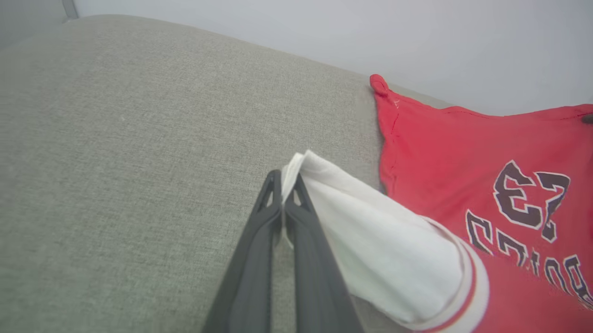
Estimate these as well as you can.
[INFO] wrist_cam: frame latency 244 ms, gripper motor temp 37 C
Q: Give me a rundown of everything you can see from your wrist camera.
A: My dark gripper jaws are at a piece of white cloth with reddish stripes near one end. To the right is a red cloth item with dark, white-outlined lettering, and both are over a grey fabric surface. A pale wall is in the background.
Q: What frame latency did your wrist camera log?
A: 244 ms
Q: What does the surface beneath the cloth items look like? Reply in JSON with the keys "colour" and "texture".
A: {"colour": "grey", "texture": "woven fabric"}
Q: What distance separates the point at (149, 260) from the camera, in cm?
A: Around 13.5 cm.
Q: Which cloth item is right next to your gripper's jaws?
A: The white cloth with the reddish stripes is right next to my gripper's jaws.
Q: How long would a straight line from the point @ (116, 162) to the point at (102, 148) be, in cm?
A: It's about 1.9 cm.
